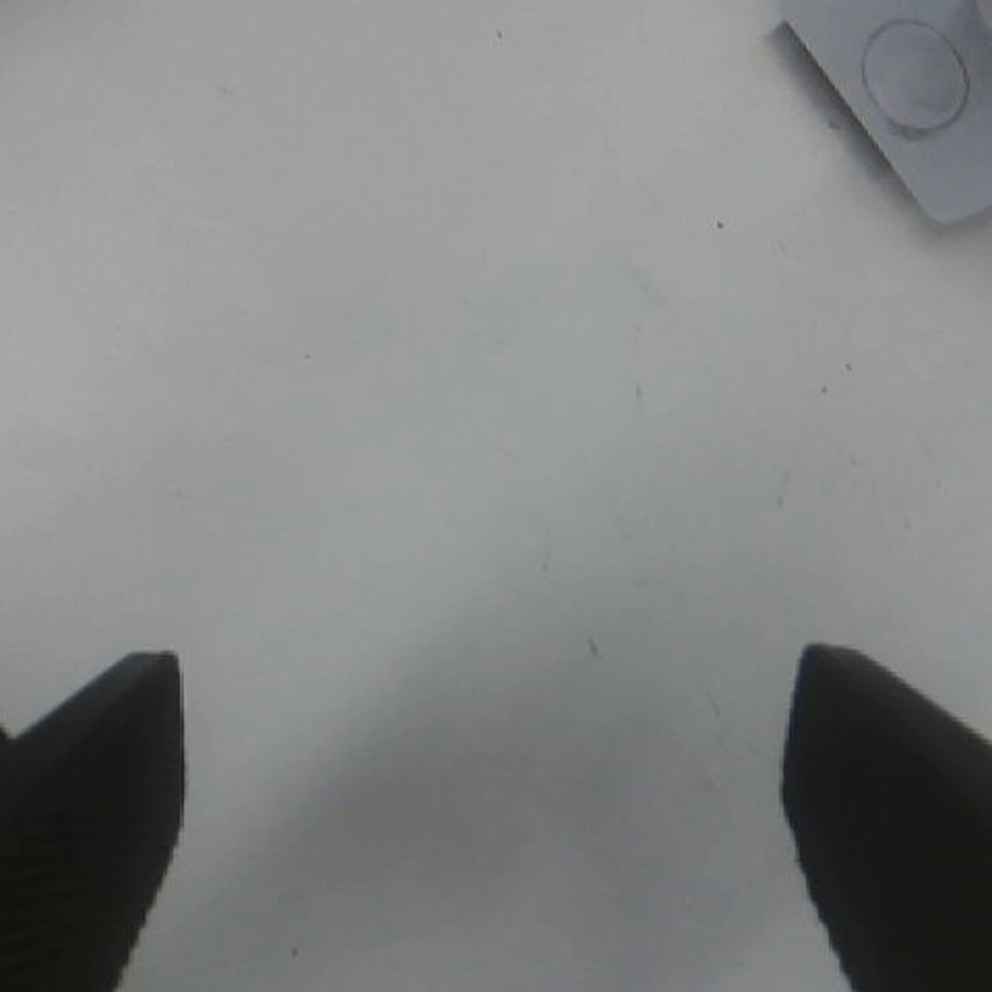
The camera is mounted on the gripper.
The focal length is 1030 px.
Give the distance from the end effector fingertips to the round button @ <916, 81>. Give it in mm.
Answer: Around 271mm.
